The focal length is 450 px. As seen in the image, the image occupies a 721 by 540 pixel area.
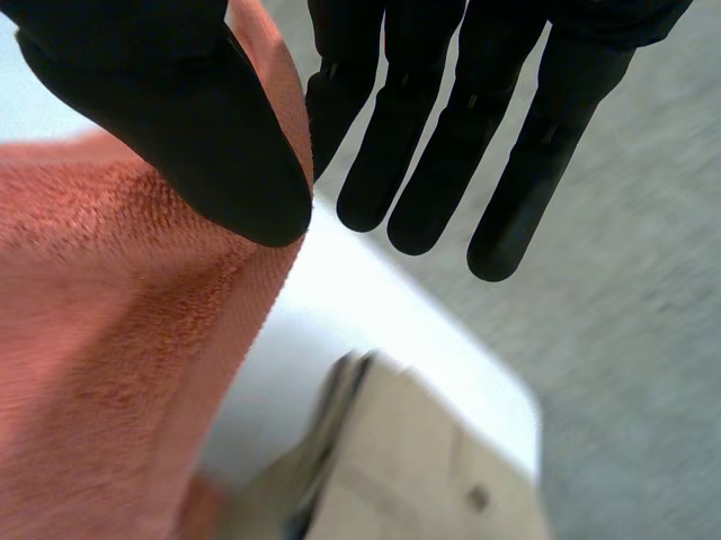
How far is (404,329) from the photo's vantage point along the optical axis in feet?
1.829

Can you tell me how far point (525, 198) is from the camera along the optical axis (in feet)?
0.394

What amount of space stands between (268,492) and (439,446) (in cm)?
12.8

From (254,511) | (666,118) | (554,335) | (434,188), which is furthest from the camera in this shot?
(554,335)

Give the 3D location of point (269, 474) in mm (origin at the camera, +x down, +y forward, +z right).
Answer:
(143, 304, -60)

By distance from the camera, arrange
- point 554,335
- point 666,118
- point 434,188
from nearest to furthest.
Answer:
point 434,188, point 666,118, point 554,335

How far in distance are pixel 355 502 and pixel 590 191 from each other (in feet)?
1.529

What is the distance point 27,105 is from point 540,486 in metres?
0.827

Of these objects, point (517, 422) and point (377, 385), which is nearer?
point (377, 385)

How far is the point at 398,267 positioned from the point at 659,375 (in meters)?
0.371

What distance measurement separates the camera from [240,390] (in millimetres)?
346

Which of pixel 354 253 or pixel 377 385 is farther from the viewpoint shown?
pixel 354 253

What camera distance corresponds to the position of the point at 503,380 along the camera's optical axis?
2.035ft

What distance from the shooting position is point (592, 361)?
600 mm

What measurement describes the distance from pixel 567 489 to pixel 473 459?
448 millimetres

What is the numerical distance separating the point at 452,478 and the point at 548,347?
14.10 inches

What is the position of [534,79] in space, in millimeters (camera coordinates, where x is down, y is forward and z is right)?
(-219, 514, 207)

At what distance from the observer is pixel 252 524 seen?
264mm

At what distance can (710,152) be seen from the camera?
476 millimetres

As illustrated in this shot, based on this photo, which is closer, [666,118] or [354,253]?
[666,118]

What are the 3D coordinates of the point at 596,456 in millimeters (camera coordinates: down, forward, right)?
(278, 643, 351)

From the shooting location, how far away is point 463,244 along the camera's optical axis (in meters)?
0.612

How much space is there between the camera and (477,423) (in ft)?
1.679
